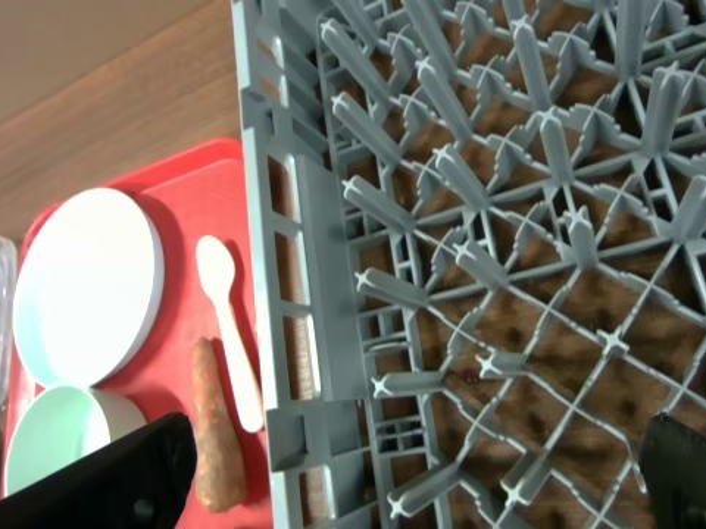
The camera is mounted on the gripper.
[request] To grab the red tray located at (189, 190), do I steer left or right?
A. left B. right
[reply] A
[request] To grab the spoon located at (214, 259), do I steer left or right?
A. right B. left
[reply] B
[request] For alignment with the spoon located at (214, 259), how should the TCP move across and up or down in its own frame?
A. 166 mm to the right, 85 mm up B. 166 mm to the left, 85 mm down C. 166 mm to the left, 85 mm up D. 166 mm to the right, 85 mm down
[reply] B
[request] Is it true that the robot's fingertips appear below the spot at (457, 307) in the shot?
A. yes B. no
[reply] A
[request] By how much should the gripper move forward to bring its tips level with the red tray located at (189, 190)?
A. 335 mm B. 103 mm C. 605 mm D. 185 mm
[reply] A
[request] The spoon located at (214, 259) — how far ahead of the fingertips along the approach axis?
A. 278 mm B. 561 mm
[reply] A
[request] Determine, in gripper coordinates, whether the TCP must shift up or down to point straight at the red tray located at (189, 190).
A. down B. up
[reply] A
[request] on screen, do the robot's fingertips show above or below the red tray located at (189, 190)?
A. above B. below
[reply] B
